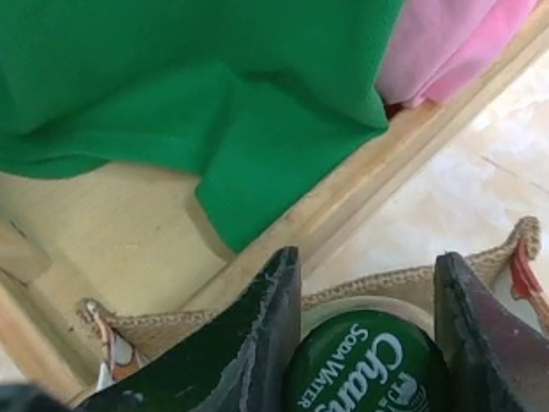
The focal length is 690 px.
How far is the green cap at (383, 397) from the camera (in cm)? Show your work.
True span ≈ 2.6 cm
Edges: (284, 397), (449, 397)
Apparent span = 449 − 284 = 165 px
Depth = focal length × true span / apparent span = 690 × 2.6 / 165 = 10.9 cm
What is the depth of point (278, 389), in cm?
10.8
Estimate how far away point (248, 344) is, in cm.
9.5
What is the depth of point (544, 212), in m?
0.375
